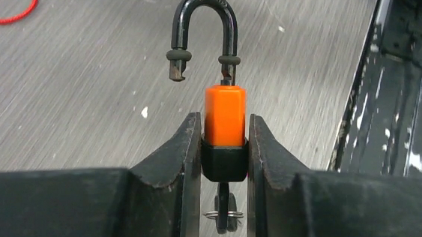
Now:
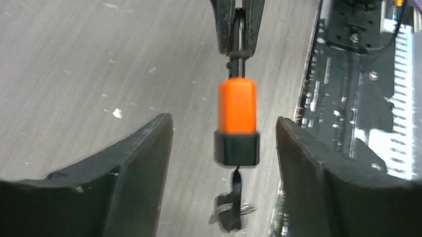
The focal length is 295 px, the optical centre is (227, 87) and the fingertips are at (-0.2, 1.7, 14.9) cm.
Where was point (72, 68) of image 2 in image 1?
[107, 63]
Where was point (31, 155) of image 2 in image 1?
[59, 148]
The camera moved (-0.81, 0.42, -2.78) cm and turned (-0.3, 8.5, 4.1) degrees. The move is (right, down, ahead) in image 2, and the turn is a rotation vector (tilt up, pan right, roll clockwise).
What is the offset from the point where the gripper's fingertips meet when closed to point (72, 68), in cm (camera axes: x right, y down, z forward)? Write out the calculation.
Same point in image 1: (107, 63)
Lens distortion: small
With the camera's turn undone = (107, 63) rotated by (0.3, -8.5, -4.1) degrees = (51, 70)
Disparity in x = 51 − 72 = -21 px
Pixels from centre = 51 − 227 = -176 px
Depth = (focal length × move right − pixels from centre × move ahead) / disparity = (295 × (-0.81) − (-176) × (-2.78)) / (-21) = (-238.95 − 489.28) / (-21) = -728.23 / (-21) = 34.7 cm
Right of the camera ≈ -18.4 cm
Down from the camera ≈ -2.3 cm
From the fingertips = (right, down, depth) − fingertips = (-18.4, -2.3, 34.7) − (-0.2, 1.7, 14.9) = (-18.2, -4.0, 19.8) cm
Between the fingers? no
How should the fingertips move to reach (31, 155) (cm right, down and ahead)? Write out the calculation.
Same point in image 1: (59, 148)
Lens distortion: small
With the camera's turn undone = (59, 148) rotated by (0.3, -8.5, -4.1) degrees = (1, 167)
Disparity in x = 1 − 31 = -30 px
Pixels from centre = 1 − 227 = -226 px
Depth = (focal length × move right − pixels from centre × move ahead) / disparity = (295 × (-0.81) − (-226) × (-2.78)) / (-30) = (-238.95 − 628.28) / (-30) = -867.23 / (-30) = 28.9 cm
Right of the camera ≈ -19.4 cm
Down from the camera ≈ 6.8 cm
From the fingertips = (right, down, depth) − fingertips = (-19.4, 6.8, 28.9) − (-0.2, 1.7, 14.9) = (-19.2, 5.1, 14.0) cm
Between the fingers? no
